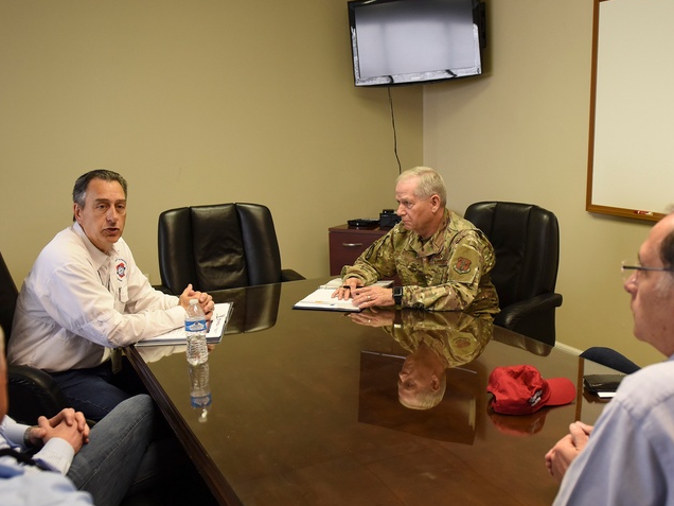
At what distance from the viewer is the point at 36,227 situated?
4.08m

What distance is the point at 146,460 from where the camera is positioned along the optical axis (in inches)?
80.6

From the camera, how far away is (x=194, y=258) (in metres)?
3.60

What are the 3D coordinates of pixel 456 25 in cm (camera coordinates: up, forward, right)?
(140, 440, 74)

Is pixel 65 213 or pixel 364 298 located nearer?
pixel 364 298

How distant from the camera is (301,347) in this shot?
2291 mm

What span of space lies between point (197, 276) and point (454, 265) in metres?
1.41

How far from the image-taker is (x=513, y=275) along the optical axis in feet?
10.8

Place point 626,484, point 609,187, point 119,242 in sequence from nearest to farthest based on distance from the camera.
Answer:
point 626,484 → point 119,242 → point 609,187

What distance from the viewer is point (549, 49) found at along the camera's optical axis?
13.1 ft

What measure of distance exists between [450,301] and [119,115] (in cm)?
251

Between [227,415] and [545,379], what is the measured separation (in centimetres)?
84

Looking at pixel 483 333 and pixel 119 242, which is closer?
pixel 483 333

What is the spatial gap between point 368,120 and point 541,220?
209 centimetres

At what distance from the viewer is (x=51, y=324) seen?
2.62 meters

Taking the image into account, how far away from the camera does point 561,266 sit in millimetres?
4144

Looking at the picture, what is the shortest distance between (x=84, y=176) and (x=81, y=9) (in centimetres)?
183

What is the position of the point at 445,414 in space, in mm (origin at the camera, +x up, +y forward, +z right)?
(-390, 1680, 263)

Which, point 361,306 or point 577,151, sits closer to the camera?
point 361,306

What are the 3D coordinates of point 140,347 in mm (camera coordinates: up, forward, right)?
(-321, 2423, -663)

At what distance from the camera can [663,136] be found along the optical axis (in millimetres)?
3378

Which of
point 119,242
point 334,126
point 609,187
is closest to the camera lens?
point 119,242

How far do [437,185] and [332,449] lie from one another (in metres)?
1.55
